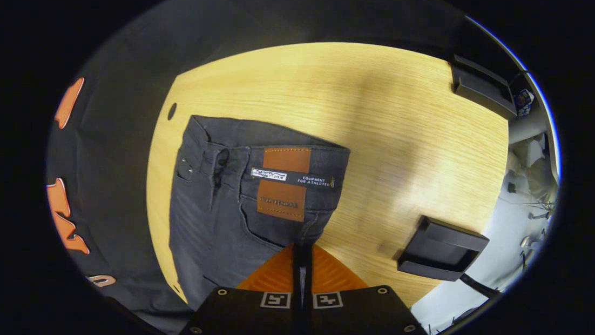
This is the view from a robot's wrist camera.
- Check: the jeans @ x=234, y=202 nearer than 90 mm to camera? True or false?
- False.
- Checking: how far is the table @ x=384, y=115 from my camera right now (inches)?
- 5.5 in.
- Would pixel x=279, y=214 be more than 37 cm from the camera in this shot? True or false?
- False.
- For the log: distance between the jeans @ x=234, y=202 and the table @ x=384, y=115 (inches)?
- 7.8 in.
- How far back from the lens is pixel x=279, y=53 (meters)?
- 0.208 m.
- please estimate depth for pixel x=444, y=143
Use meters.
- 0.111 m.
